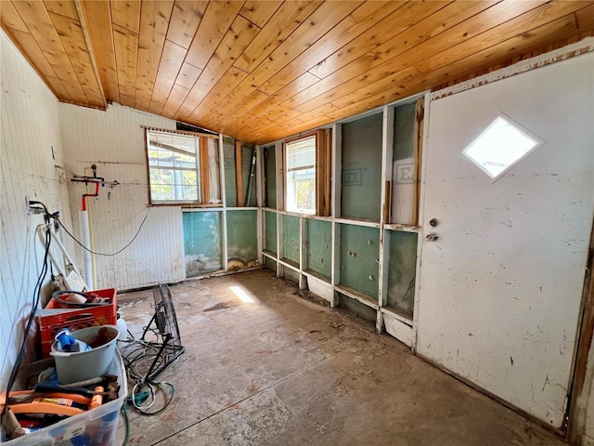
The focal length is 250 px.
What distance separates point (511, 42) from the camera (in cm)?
140

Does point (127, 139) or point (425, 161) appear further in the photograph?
point (127, 139)

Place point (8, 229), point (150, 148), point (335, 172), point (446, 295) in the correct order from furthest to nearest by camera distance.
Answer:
1. point (150, 148)
2. point (335, 172)
3. point (446, 295)
4. point (8, 229)

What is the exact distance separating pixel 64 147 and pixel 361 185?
374 cm

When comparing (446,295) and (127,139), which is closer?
(446,295)

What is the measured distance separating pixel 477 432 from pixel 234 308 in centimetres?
257

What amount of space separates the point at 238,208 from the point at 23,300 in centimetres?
322

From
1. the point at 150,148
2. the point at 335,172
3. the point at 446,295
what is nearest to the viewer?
the point at 446,295

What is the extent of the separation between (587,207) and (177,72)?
3144 mm

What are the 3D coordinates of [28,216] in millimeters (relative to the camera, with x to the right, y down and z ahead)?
(-1854, -42, 1713)

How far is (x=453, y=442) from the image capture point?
4.82 feet

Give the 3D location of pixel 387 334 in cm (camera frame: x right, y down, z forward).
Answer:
(94, 117, 259)

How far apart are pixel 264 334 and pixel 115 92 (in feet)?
11.1

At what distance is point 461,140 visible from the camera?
6.01 feet

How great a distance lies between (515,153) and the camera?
1.58 metres

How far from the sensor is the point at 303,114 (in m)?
2.87

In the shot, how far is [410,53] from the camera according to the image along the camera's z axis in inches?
62.7

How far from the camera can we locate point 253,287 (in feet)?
13.0

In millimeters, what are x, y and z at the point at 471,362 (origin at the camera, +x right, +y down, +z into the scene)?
(1314, 1055, 1874)

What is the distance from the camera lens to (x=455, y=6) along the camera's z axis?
1.21 meters

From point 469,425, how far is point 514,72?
2227 millimetres

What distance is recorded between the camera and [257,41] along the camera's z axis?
1690 mm

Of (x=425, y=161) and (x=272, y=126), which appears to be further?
(x=272, y=126)
